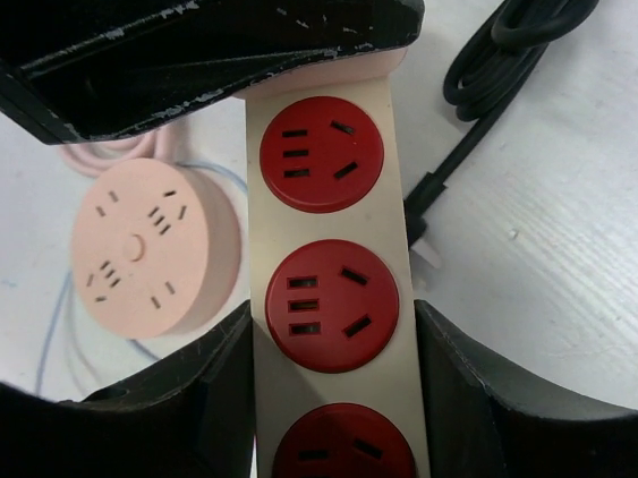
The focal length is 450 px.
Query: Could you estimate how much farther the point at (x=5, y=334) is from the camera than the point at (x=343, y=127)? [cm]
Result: approx. 20.0 centimetres
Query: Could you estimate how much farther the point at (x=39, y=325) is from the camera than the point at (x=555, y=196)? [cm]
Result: approx. 12.7 centimetres
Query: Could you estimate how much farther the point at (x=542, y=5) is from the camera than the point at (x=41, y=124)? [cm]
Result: approx. 7.7 centimetres
